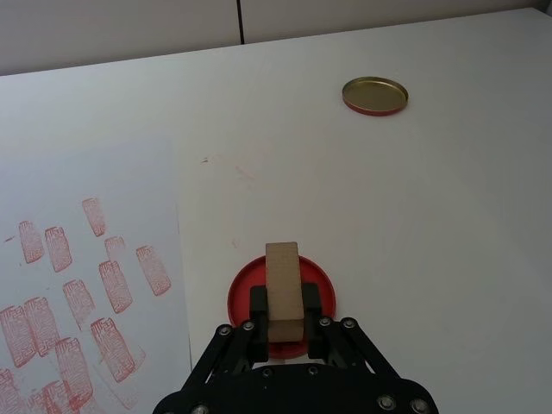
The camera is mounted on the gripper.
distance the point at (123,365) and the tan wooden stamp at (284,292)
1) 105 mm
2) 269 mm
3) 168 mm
1) 105 mm
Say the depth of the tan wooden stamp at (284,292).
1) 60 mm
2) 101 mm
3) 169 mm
3) 169 mm
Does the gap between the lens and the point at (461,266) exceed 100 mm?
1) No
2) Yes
2) Yes
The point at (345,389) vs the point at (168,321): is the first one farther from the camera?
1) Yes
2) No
2) No
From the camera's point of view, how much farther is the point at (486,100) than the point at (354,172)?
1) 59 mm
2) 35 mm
1) 59 mm
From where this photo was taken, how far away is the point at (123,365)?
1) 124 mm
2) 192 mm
2) 192 mm
